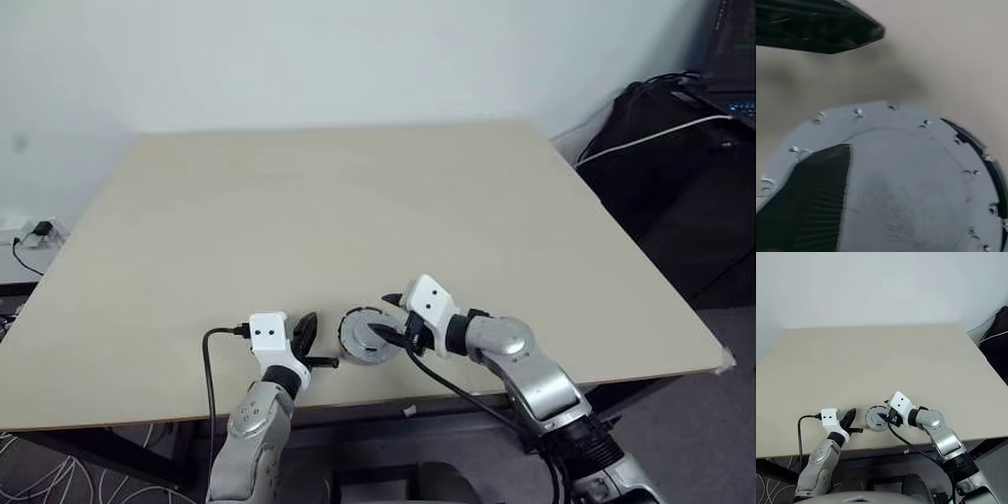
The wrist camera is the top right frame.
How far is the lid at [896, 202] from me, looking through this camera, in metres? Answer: 0.133 metres
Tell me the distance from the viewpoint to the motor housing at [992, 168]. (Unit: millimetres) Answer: 146 millimetres
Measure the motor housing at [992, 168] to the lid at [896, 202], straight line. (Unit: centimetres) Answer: 4.8 centimetres
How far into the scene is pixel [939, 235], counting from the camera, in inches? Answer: 5.0 inches
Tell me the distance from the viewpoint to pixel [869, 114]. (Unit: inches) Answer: 6.2 inches
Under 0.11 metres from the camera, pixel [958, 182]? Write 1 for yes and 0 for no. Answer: 0
